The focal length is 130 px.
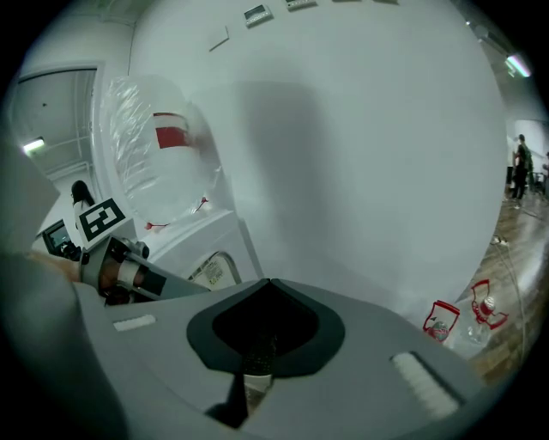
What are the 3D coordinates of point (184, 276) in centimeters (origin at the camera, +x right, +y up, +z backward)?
(-20.8, -13.2, -24.7)

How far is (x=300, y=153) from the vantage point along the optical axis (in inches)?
11.34

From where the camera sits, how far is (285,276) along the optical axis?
1.594 ft

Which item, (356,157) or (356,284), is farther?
(356,284)

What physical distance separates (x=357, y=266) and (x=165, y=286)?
1.488ft

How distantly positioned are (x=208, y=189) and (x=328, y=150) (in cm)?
35.5

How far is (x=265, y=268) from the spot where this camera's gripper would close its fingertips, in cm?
43.1

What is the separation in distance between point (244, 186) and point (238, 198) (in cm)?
4.7

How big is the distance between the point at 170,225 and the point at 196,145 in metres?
0.240

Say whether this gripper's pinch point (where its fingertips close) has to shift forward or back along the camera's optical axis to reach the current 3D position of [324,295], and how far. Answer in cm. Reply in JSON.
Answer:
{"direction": "back", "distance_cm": 2.9}

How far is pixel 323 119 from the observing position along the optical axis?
236mm

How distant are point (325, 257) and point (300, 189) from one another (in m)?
0.224

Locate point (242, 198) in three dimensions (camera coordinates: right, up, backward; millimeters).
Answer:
(-104, 62, -404)

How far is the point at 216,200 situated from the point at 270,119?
0.992 feet

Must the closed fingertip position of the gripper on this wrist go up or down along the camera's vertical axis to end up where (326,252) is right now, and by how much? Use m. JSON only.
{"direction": "down", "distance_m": 0.050}

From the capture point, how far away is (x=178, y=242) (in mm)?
246

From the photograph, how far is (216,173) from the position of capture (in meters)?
0.392

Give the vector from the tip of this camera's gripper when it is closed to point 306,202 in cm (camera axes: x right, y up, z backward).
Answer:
(9.0, 9.5, -22.7)

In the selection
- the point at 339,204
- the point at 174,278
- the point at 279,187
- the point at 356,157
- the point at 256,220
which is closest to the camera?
the point at 174,278

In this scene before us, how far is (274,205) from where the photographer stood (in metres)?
0.372

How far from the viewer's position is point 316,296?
7.7 centimetres

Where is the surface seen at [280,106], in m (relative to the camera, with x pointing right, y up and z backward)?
(0.012, 0.267, -0.255)

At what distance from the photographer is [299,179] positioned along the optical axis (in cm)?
31.5

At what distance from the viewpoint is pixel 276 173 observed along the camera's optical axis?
1.085ft

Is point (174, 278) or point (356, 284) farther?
point (356, 284)

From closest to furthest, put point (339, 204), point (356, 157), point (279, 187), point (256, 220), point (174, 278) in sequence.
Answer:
point (174, 278) → point (356, 157) → point (339, 204) → point (279, 187) → point (256, 220)

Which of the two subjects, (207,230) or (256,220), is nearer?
(207,230)
